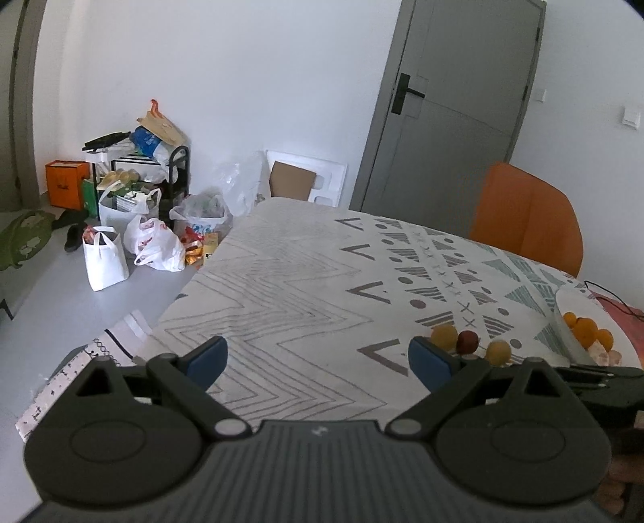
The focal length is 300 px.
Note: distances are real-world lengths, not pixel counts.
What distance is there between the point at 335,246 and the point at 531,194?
0.745 m

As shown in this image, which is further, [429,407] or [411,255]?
[411,255]

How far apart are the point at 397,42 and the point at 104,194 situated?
1789 mm

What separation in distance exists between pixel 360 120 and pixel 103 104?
5.629 ft

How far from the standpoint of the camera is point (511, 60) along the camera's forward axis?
1.173 m

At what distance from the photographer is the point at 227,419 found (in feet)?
0.203

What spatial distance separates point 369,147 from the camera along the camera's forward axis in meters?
1.566

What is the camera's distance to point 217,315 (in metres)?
0.244

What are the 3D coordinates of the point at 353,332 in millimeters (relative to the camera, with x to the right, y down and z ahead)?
(30, 56, 260)

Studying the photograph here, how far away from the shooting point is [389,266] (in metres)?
0.372

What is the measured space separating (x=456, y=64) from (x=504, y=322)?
1620 millimetres

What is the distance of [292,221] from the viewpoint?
1.406 feet

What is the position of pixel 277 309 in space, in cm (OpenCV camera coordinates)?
(-3.8, 3.7, 26.5)

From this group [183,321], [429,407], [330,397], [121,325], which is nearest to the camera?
[429,407]

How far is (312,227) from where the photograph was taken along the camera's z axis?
423mm

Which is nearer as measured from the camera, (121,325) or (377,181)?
(121,325)

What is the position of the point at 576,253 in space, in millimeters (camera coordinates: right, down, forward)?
(824, -49, 697)

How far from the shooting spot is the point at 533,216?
74.8 centimetres

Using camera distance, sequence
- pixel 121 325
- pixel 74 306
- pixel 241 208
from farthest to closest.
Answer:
1. pixel 241 208
2. pixel 74 306
3. pixel 121 325

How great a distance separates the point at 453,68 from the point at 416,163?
632 millimetres

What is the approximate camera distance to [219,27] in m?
1.202

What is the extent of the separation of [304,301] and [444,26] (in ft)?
5.755

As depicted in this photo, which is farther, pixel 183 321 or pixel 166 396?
pixel 183 321
